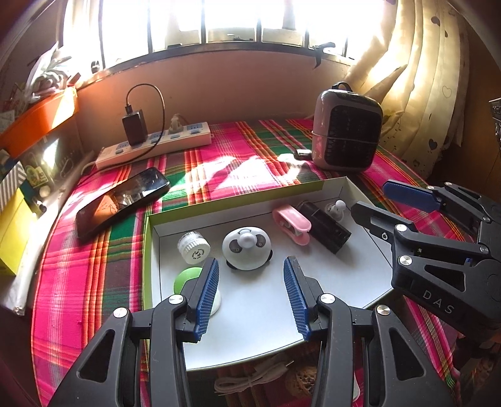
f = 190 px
the white panda toy physical width:
5 centimeters
the pink clip physical width:
3 centimeters
measured distance the white panda toy at [246, 246] to the pink clip at [293, 224]:
5 centimeters
closer one (the phone at [148, 185], the white panda toy):
the white panda toy
